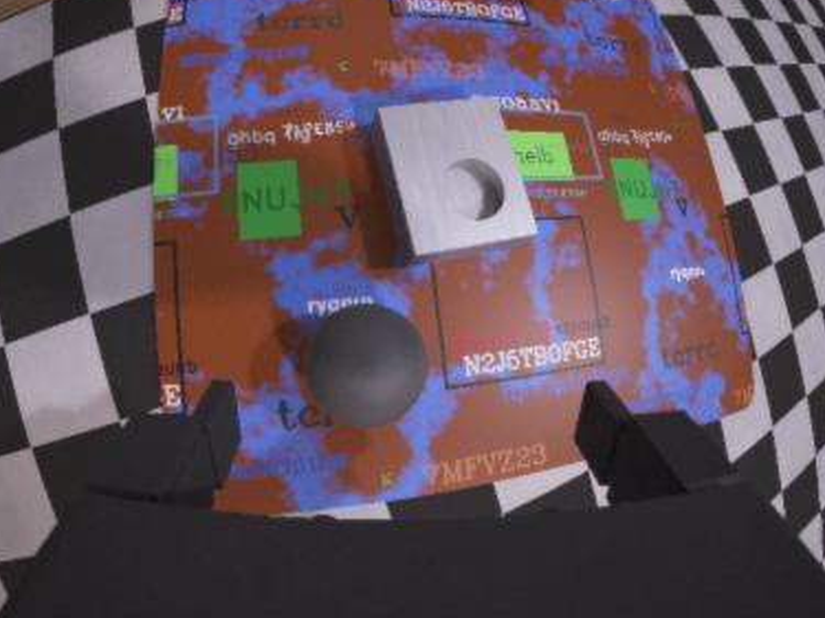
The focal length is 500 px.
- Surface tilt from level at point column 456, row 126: 0 degrees
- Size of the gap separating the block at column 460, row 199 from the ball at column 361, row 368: 22 millimetres
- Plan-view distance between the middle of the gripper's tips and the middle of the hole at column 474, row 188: 89 millimetres
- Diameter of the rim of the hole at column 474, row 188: 26 millimetres
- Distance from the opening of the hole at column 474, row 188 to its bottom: 10 millimetres
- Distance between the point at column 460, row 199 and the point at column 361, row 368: 87 millimetres
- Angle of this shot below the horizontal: 75 degrees
